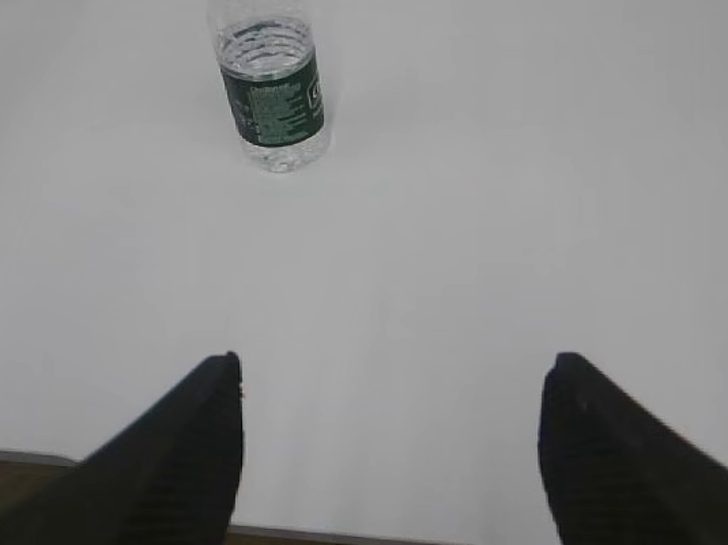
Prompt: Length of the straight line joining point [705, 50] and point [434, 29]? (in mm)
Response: Roughly 212 millimetres in a straight line.

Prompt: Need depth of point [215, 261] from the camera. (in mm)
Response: Its depth is about 414 millimetres.

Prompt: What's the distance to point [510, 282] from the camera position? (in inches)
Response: I'd estimate 15.6 inches.

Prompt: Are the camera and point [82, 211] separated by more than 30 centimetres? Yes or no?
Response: yes

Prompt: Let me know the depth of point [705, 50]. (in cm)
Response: Somewhere near 50.4 centimetres.

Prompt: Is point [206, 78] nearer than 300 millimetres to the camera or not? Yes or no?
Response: no

